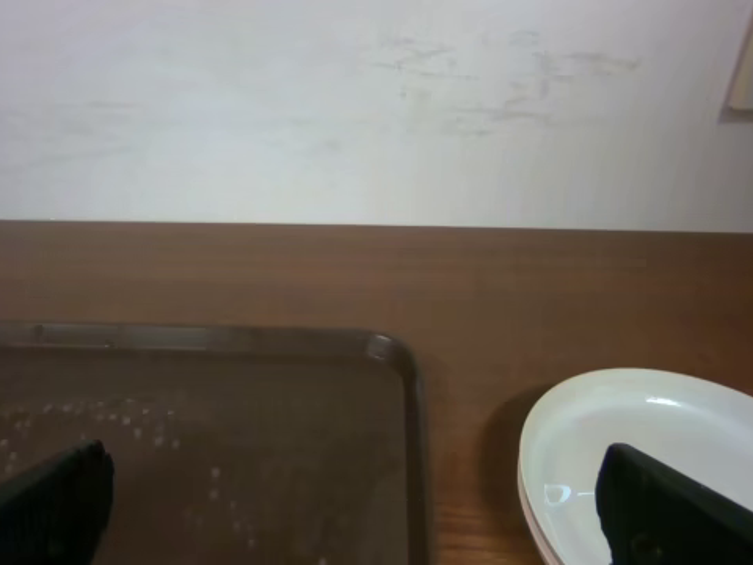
do i go right to grab the round white shallow plate near [706, 429]?
A: No
B: Yes
=> B
What is the remaining forward travel for the fingers to reach the round white shallow plate near [706, 429]?
A: 12.4 inches
B: 7.0 inches
=> B
